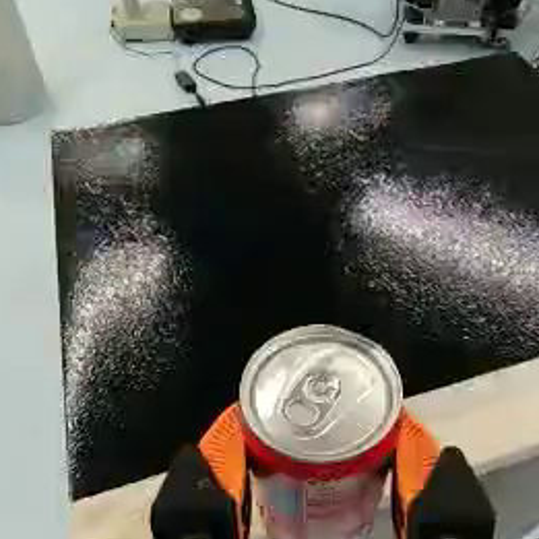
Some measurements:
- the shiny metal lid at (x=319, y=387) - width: 6 cm.
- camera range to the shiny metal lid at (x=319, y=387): 18 cm.
